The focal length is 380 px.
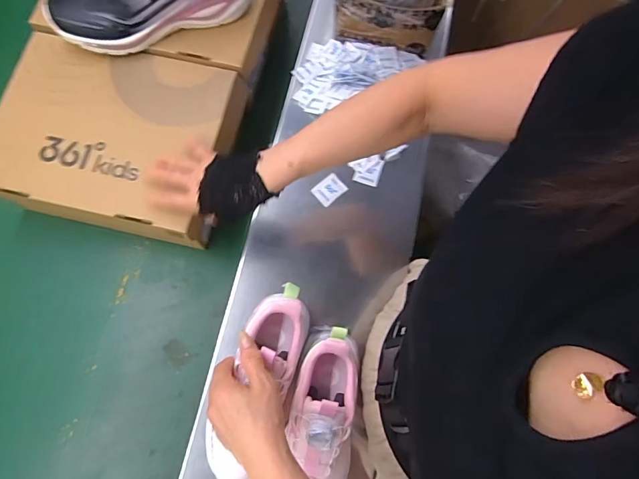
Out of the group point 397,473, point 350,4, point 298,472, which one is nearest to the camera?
point 298,472

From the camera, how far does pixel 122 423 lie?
0.50 m

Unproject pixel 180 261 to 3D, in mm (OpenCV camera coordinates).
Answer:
(-210, 33, 560)

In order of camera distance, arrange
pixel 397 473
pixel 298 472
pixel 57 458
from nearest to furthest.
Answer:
1. pixel 298 472
2. pixel 397 473
3. pixel 57 458

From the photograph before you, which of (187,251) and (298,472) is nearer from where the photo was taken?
(298,472)

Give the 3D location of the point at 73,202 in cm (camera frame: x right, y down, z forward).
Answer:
(-31.0, -4.7, 45.8)

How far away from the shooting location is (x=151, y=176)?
1.464 ft

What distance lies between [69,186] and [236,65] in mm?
272

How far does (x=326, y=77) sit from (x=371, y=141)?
28.0cm

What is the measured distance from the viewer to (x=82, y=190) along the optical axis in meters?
0.46

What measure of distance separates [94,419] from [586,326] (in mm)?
568

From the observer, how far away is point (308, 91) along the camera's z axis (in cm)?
61.1

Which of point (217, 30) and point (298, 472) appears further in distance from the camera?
point (217, 30)

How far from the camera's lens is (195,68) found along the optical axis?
51.8cm

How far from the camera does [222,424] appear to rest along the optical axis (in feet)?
1.14

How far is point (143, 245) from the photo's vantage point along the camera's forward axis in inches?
22.27

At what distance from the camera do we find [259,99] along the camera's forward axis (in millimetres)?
707

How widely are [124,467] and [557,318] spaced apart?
1.788ft

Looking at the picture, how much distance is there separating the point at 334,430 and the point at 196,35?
531 millimetres

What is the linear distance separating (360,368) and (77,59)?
1.813ft

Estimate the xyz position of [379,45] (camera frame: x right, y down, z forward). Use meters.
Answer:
(0.094, -0.313, 0.630)

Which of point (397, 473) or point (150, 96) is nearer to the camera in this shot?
point (397, 473)

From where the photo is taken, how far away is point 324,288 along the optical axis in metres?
0.71
